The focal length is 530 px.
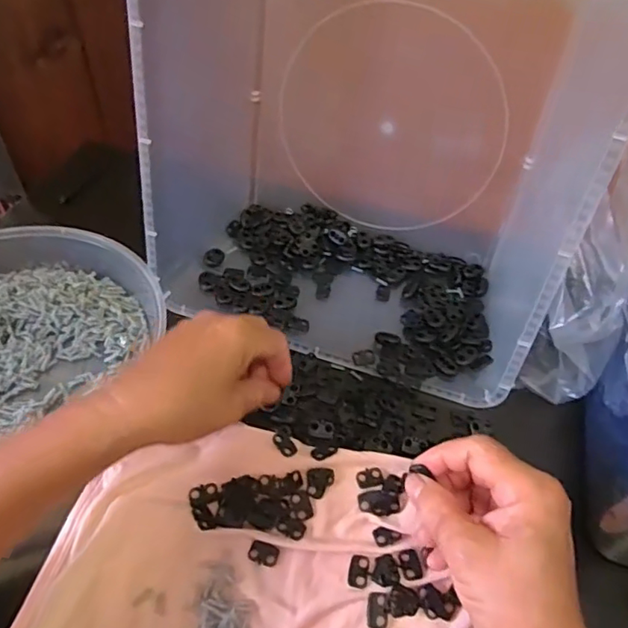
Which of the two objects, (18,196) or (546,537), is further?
(18,196)

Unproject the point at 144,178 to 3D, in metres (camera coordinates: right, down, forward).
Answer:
(-0.123, -0.100, 0.389)

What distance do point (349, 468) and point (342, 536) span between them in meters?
0.043

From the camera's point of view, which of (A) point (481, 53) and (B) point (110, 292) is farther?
(B) point (110, 292)

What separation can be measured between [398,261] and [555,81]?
20.1 cm

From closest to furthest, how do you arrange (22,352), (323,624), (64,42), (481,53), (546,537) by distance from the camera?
1. (546,537)
2. (323,624)
3. (481,53)
4. (22,352)
5. (64,42)

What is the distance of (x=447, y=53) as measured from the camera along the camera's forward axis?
0.396 m

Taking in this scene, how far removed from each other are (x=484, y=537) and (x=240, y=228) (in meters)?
0.353

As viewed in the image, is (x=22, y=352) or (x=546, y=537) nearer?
(x=546, y=537)

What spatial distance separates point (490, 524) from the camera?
27.1 centimetres

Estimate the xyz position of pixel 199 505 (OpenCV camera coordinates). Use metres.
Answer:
(-0.072, 0.120, 0.357)

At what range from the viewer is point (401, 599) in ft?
1.085

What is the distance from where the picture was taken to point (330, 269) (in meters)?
0.492

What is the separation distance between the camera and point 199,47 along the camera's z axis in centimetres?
38.0

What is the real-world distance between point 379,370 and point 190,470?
0.155 m

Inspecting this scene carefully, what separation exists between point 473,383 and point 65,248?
37.2 centimetres

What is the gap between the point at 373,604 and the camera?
329 millimetres

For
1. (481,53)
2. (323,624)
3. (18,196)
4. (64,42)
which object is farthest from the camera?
(64,42)

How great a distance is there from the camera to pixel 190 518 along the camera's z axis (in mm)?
351

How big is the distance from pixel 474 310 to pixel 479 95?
0.180 metres

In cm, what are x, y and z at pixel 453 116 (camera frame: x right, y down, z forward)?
(11.6, -16.4, 42.2)

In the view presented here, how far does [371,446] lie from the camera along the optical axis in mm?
388

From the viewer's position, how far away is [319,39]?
1.371 ft
